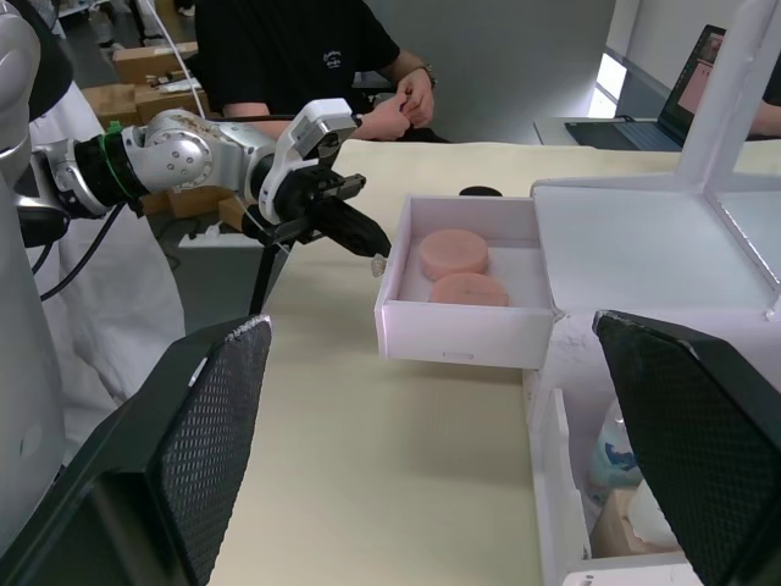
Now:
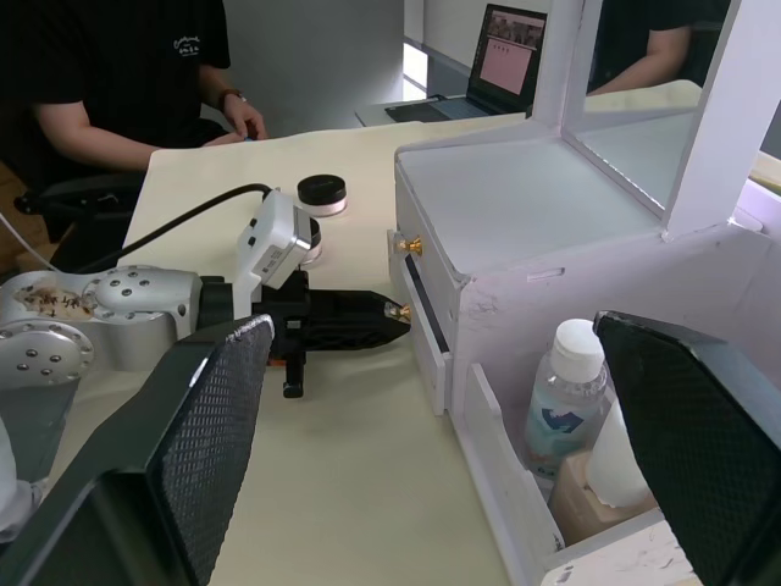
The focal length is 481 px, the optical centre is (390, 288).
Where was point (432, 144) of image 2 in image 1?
[577, 184]
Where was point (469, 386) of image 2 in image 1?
[550, 406]
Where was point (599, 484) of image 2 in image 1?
[637, 518]
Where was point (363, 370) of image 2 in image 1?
[468, 370]
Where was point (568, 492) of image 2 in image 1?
[609, 519]
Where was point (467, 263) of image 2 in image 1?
[567, 300]
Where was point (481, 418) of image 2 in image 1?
[552, 436]
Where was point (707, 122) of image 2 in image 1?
out of view
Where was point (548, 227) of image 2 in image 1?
[657, 284]
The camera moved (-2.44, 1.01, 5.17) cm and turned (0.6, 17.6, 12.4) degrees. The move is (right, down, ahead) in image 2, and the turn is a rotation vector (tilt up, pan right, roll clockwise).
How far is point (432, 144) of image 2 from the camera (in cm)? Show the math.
Same point in image 1: (577, 184)
Lens distortion: small
With the camera's turn undone = (577, 184) rotated by (-0.6, -17.6, -12.4) degrees = (398, 175)
Parallax in x = 398 - 432 = -34 px
Pixels from centre = 398 - 390 = 8 px
Depth = (focal length · move right - pixels from centre · move ahead) / parallax = (481 · (-2.44) - 8 · 5.17) / (-34) = (-1173.64 - 41.36) / (-34) = -1215 / (-34) = 35.7 cm
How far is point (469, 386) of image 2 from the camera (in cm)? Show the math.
Same point in image 1: (550, 406)
Lens distortion: small
With the camera's turn undone = (550, 406) rotated by (-0.6, -17.6, -12.4) degrees = (419, 385)
Parallax in x = 419 - 469 = -50 px
Pixels from centre = 419 - 390 = 29 px
Depth = (focal length · move right - pixels from centre · move ahead) / parallax = (481 · (-2.44) - 29 · 5.17) / (-50) = (-1173.64 - 149.93) / (-50) = -1323.57 / (-50) = 26.5 cm
